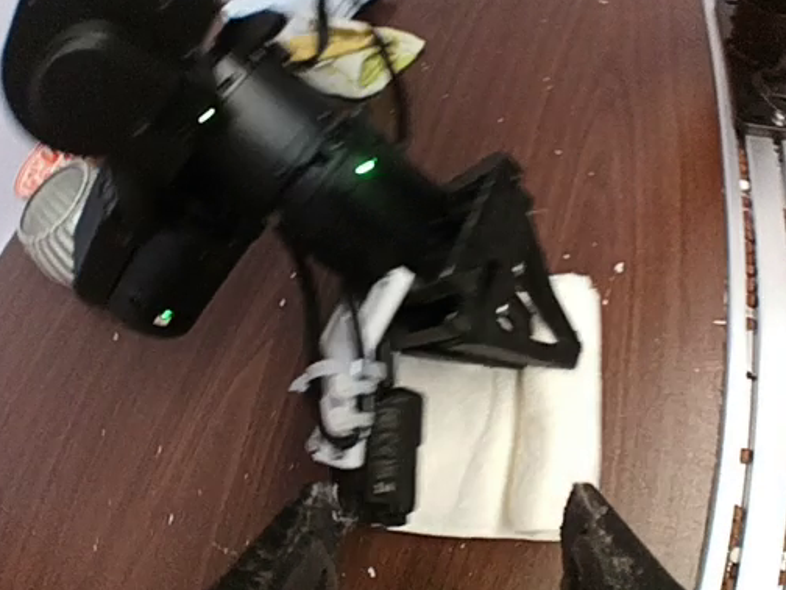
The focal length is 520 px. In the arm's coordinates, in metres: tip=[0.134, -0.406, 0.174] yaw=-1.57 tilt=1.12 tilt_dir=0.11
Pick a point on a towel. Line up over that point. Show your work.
Towel: at (512, 437)
Going straight down, the gripper lands at: (519, 561)
Offset right in the image: about -0.001 m
Offset up in the image: about 0.063 m
Image right, in the arm's axes = (cos(yaw), sin(yaw)) = (cos(-1.57), sin(-1.57)) = (0.001, -1.000)
Image up, in the arm's axes = (-sin(yaw), cos(yaw)) = (1.000, 0.001)
Move = offset right * image right + offset up * image up = -0.001 * (0.001, -1.000) + 0.063 * (1.000, 0.001) = (0.063, 0.001) m
Target = tip + move = (0.134, -0.406) + (0.063, 0.001) = (0.197, -0.405) m
Length of the move = sqrt(0.063^2 + 0.001^2) = 0.063 m
Lined up before moving (within 0.02 m)? 0.063 >= 0.02, so no
